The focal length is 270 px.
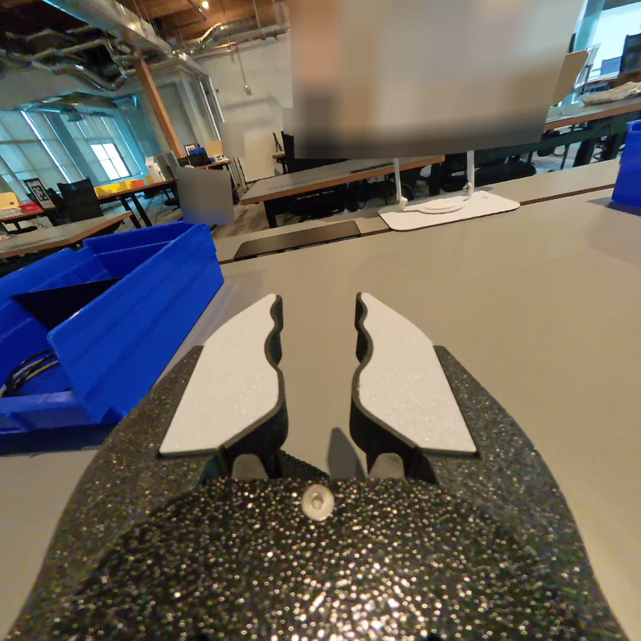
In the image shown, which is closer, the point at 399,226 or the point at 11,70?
the point at 399,226

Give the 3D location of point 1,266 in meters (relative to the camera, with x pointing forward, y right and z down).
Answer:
(1.843, -2.187, -0.372)

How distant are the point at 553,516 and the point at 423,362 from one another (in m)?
0.045

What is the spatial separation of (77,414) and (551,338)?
0.380 meters

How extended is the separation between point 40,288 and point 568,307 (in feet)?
1.987

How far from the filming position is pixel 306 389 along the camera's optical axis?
0.754 ft

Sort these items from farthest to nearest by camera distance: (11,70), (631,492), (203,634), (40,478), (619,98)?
(11,70)
(619,98)
(40,478)
(631,492)
(203,634)

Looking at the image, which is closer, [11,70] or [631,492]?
[631,492]

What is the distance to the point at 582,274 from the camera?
0.287 metres

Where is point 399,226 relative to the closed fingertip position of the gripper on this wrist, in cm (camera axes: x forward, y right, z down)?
(35.2, 14.6, -16.4)

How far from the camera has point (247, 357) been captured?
89mm

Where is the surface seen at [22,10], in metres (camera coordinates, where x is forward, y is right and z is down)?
(3.874, -4.297, -4.460)

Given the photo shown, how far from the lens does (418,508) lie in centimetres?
4.9

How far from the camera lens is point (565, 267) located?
30.1cm

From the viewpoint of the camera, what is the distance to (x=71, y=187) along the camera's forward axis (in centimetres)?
231.0

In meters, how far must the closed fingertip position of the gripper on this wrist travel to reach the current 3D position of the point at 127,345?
0.198

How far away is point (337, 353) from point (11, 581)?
250mm

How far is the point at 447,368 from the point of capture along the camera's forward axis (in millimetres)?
86

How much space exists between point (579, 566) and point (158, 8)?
749.8 centimetres

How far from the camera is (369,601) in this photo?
0.039 meters

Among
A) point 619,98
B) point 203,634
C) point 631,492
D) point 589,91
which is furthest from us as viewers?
point 589,91

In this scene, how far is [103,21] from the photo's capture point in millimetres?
3529

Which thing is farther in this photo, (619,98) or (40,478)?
(619,98)

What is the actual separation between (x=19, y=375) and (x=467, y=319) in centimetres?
49.4

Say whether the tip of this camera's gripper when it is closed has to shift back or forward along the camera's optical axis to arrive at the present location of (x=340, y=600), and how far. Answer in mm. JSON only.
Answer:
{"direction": "back", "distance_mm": 105}

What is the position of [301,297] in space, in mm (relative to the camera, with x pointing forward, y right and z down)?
(358, -25, -30)

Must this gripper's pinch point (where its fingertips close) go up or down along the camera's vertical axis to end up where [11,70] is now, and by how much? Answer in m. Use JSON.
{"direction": "up", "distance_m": 4.415}
